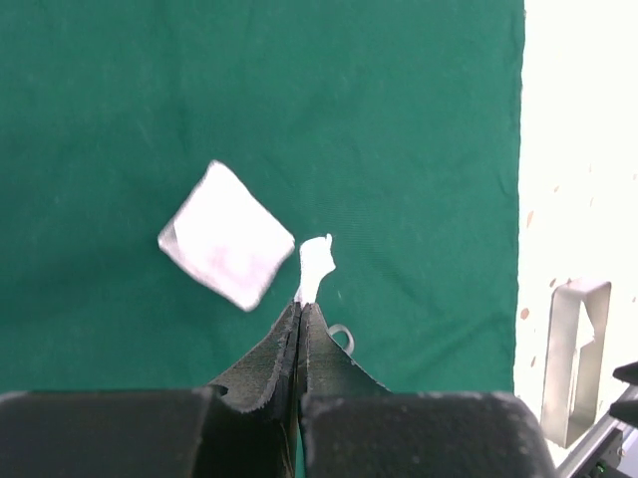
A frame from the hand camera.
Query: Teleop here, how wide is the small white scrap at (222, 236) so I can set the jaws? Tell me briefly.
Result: 6.4 centimeters
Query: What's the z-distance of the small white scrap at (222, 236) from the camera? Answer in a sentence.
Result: The depth is 20.5 centimeters.
